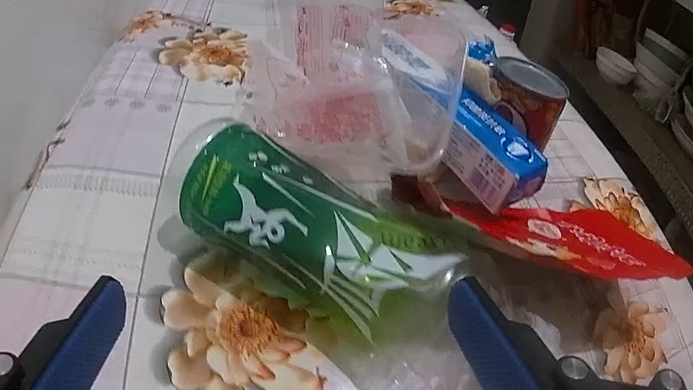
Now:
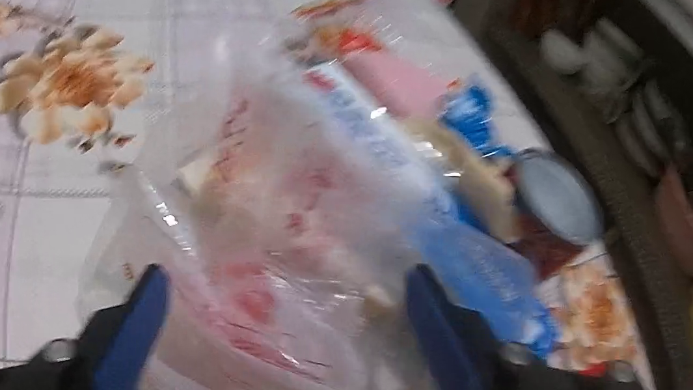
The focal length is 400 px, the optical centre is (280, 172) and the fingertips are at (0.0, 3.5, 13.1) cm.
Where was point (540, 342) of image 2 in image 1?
[526, 154]
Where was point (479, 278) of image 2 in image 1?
[476, 119]
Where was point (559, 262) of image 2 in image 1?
[535, 116]
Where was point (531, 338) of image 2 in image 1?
[515, 151]
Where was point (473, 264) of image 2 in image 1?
[472, 112]
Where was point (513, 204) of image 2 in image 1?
[493, 77]
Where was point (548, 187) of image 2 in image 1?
[520, 72]
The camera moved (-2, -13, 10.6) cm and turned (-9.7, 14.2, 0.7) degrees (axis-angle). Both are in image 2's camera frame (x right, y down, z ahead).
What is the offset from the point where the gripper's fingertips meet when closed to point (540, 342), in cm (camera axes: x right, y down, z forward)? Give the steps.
In image 1: (526, 154)
Lens distortion: too large to triangulate
Estimated depth ≈ 14.0 cm
Right of the camera ≈ 11.7 cm
Down from the camera ≈ 7.7 cm
From the fingertips = (right, down, depth) - fingertips = (11.7, 7.7, 14.0) - (0.0, 3.5, 13.1) = (11.7, 4.2, 0.9) cm
Between the fingers? no
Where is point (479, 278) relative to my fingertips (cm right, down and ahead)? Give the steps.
In image 1: (476, 119)
Lens distortion: too large to triangulate
Estimated depth ≈ 14.4 cm
Right of the camera ≈ 8.1 cm
Down from the camera ≈ 4.3 cm
From the fingertips = (right, down, depth) - fingertips = (8.1, 4.3, 14.4) - (0.0, 3.5, 13.1) = (8.1, 0.8, 1.3) cm
Between the fingers? no
